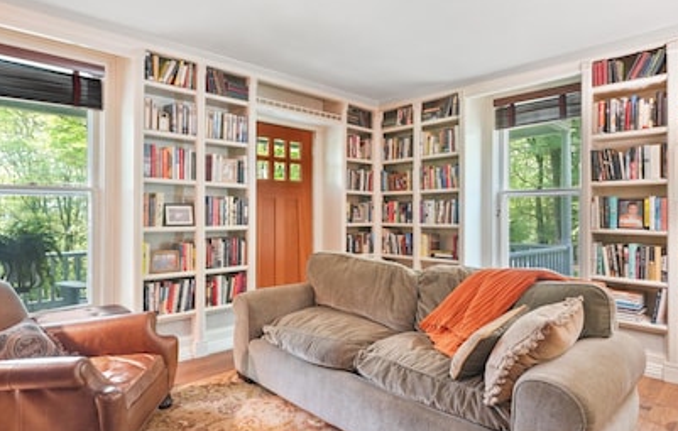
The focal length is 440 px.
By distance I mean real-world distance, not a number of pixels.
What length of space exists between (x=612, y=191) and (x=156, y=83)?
11.8 ft

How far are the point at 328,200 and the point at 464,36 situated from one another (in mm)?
2099

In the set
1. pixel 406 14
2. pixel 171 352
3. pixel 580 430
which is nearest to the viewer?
pixel 580 430

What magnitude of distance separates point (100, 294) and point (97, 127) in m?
1.25

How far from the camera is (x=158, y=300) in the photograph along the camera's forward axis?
128 inches

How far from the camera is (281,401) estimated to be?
2582 mm

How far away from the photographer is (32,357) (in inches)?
72.3

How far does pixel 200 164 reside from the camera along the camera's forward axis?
11.5 ft

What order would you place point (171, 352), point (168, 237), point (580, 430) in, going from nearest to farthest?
point (580, 430), point (171, 352), point (168, 237)

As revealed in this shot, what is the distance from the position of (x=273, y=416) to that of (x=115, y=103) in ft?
8.27

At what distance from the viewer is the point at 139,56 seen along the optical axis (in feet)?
10.5

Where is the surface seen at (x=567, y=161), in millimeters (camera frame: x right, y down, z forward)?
(1957, -446, 3963)

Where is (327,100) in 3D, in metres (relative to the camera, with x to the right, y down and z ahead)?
(-0.14, -1.17, 4.70)

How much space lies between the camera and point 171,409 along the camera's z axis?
2.42 meters

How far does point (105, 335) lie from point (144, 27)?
2103 mm

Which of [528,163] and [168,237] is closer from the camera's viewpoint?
[168,237]

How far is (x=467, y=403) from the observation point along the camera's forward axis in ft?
5.49

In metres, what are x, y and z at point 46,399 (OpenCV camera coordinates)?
(-1.15, 0.72, 1.61)

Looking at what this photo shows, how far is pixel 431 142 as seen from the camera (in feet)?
15.1

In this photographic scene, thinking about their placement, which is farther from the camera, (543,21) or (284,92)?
(284,92)

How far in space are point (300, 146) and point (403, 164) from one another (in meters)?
1.16

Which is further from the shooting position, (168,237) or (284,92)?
(284,92)

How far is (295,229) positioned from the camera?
4614 mm
